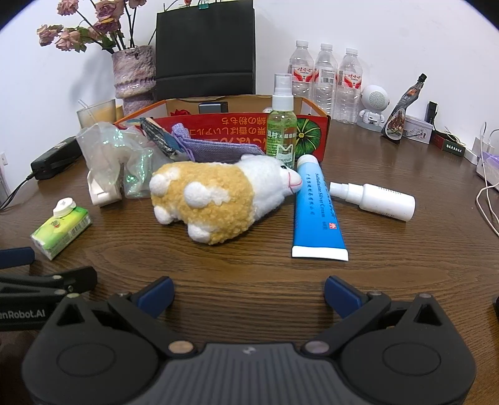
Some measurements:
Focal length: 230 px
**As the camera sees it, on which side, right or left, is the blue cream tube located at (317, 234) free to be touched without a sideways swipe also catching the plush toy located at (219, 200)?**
Right.

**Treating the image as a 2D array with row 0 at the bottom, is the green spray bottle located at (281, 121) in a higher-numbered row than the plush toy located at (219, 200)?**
Yes.

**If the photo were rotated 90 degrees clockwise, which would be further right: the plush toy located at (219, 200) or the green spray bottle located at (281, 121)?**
The green spray bottle.

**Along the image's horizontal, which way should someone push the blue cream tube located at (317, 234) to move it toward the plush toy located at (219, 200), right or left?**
Left.

